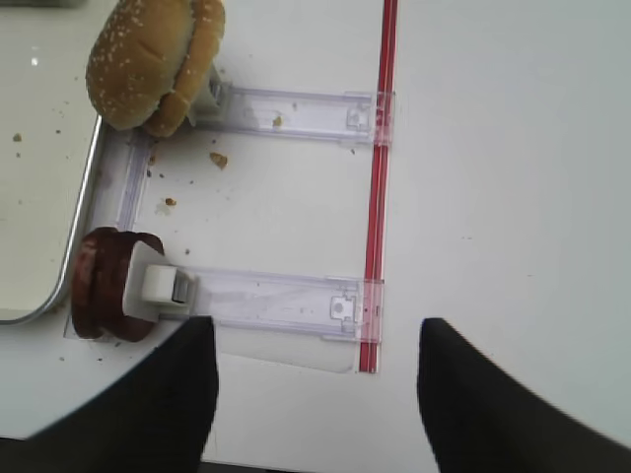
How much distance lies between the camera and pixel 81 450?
0.215 feet

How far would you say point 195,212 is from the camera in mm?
320

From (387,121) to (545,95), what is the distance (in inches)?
4.41

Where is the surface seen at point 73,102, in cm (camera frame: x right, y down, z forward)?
(-17.3, -8.4, 34.2)

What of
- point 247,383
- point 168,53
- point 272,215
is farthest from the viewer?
point 272,215

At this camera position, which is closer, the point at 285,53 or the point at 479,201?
the point at 479,201

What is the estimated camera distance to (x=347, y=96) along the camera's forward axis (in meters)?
0.342

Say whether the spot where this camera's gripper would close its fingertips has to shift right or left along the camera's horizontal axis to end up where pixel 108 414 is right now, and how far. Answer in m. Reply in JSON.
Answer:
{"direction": "left", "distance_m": 0.032}

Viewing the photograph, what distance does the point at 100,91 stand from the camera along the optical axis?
0.269m

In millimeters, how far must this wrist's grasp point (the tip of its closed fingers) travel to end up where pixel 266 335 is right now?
184

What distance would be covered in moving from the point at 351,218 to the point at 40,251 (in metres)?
0.202

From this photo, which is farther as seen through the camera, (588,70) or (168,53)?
(588,70)

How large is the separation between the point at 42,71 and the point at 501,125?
1.075 ft

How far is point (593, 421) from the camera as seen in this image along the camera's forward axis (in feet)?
0.921

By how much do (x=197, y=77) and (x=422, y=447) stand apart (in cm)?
24.4

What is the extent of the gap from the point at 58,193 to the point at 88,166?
0.037 meters

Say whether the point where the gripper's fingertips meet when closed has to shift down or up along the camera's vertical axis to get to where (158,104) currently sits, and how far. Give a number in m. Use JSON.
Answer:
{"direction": "up", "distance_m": 0.098}

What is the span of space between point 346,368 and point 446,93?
0.656ft

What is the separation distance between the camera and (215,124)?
0.337 m

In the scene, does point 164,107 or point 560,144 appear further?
point 560,144

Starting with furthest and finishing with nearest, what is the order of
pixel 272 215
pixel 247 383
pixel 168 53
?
pixel 272 215
pixel 247 383
pixel 168 53

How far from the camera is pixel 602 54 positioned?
0.347 meters

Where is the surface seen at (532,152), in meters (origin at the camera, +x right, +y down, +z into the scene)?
(0.145, -0.047, 0.328)

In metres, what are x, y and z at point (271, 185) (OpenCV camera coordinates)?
(-0.032, -0.024, 0.325)

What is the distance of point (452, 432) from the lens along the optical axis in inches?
3.80

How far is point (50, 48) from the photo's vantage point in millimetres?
355

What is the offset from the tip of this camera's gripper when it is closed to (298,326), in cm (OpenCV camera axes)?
(-1.2, 3.2, 17.8)
